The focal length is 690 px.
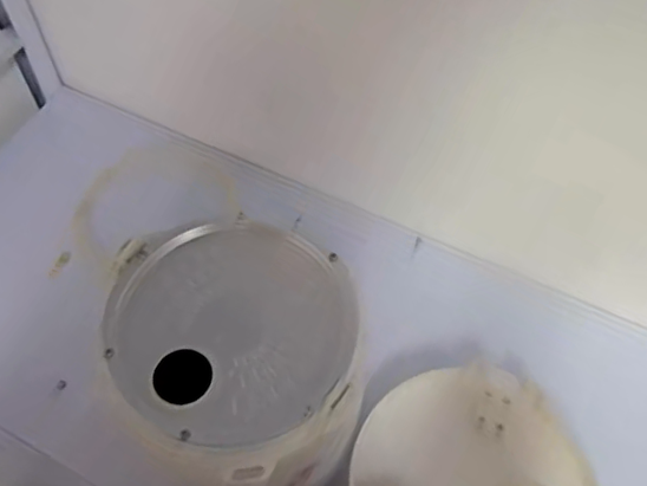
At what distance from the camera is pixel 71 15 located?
2.768 feet

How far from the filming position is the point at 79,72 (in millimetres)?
905

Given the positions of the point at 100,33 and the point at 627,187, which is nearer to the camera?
the point at 627,187

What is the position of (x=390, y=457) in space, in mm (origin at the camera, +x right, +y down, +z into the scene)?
(57, 184, 603)

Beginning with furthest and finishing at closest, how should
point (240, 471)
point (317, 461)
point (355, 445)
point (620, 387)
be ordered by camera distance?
point (620, 387) → point (355, 445) → point (317, 461) → point (240, 471)

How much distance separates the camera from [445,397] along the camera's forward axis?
24.96 inches

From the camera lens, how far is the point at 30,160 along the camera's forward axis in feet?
2.895

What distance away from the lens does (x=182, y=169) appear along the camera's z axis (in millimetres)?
837

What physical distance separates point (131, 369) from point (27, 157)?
0.508 metres

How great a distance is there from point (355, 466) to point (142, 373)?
210 millimetres

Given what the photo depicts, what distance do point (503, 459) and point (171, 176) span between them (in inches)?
19.31

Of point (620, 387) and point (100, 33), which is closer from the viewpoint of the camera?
point (620, 387)

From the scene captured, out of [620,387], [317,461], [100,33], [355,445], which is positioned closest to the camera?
[317,461]

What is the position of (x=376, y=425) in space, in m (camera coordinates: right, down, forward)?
(0.045, 0.159, 0.612)

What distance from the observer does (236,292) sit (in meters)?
0.529

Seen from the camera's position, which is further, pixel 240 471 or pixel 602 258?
pixel 602 258

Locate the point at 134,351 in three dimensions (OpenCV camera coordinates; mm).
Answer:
(-137, 78, 498)

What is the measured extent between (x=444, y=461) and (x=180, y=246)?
0.967 feet

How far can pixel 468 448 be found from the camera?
0.617 meters

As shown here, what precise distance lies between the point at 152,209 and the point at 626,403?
1.886ft

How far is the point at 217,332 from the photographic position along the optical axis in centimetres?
51.5

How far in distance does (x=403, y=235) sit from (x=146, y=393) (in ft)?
1.328

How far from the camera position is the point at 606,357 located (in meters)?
0.744
